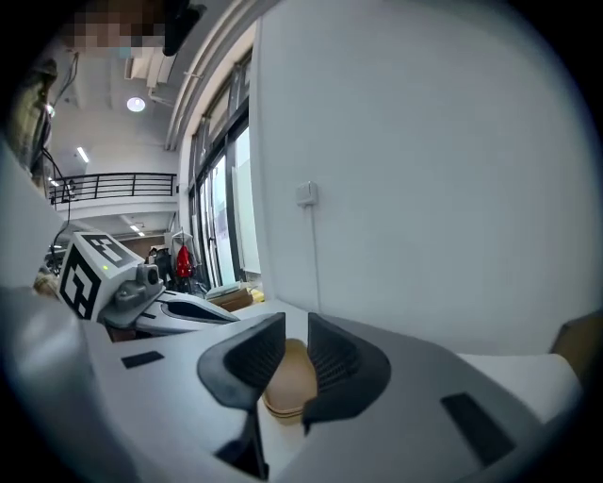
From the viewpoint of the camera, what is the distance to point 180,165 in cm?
284.5

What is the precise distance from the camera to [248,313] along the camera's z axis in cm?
62.1

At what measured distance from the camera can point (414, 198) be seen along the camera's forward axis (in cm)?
34.3

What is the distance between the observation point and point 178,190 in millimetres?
2936

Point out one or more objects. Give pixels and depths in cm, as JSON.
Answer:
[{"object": "white wall", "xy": [424, 189], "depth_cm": 32.0}]

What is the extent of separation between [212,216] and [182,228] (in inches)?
41.67

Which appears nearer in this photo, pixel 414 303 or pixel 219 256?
pixel 414 303

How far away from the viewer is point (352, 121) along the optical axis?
415mm

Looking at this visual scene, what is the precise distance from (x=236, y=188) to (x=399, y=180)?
1710 mm

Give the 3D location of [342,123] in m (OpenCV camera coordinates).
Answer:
(0.169, -0.453, 0.440)

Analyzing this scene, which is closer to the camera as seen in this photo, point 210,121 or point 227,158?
point 227,158

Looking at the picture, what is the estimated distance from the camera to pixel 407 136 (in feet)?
1.045

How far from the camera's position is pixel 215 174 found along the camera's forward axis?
199.3 cm

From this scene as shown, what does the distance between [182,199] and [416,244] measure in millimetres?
4350

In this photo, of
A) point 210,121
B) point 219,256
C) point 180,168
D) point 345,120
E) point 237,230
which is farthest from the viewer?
point 180,168

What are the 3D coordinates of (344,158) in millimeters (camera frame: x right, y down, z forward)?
(168, -305, 464)

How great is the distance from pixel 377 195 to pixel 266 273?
0.669 metres

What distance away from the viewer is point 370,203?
0.430 metres
